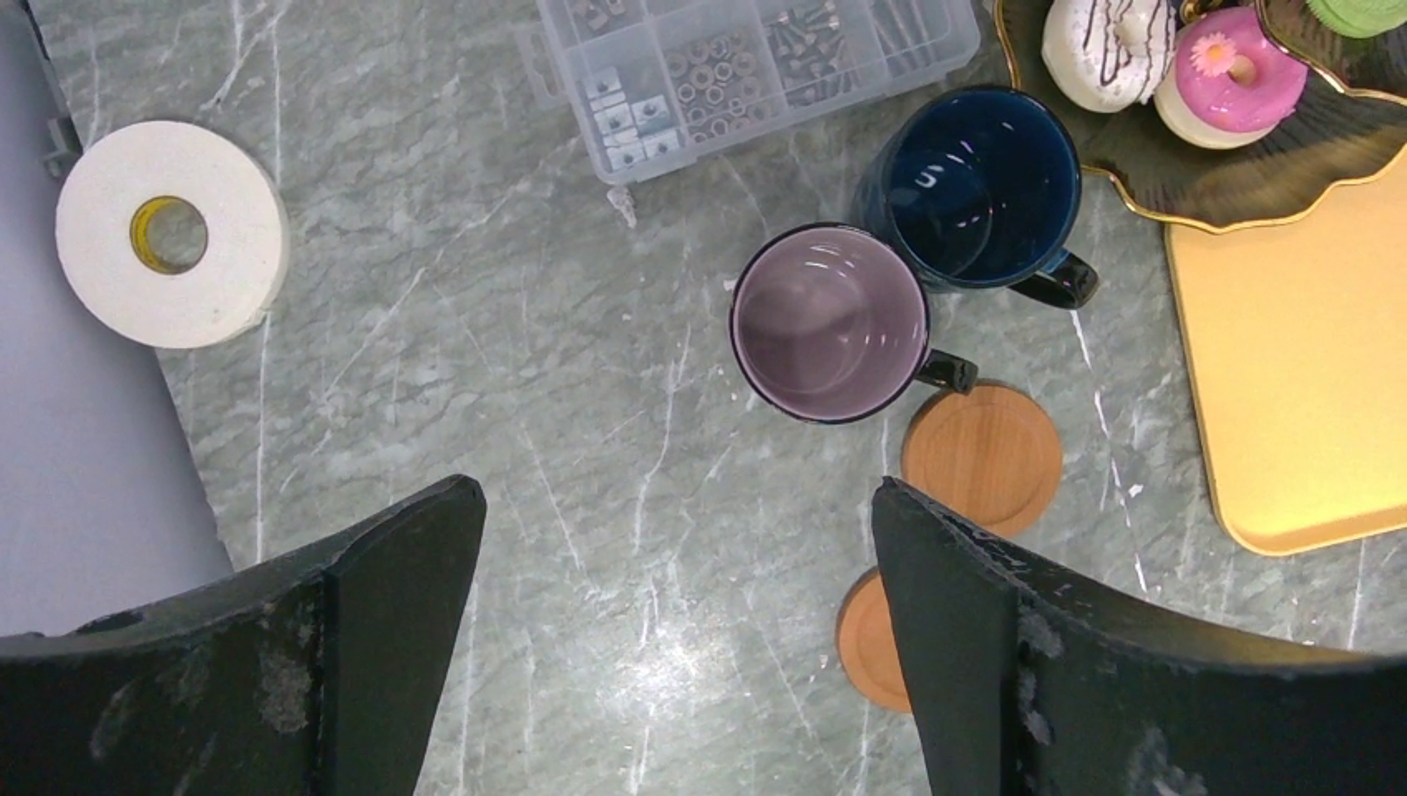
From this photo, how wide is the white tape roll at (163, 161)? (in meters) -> 0.123 m
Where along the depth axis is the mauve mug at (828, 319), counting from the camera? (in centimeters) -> 39.8 cm
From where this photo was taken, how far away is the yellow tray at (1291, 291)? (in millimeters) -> 401 mm
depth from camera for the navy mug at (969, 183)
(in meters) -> 0.387 m
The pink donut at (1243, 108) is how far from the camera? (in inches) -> 14.1 in
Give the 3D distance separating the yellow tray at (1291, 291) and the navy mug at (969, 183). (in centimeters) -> 19.8 cm
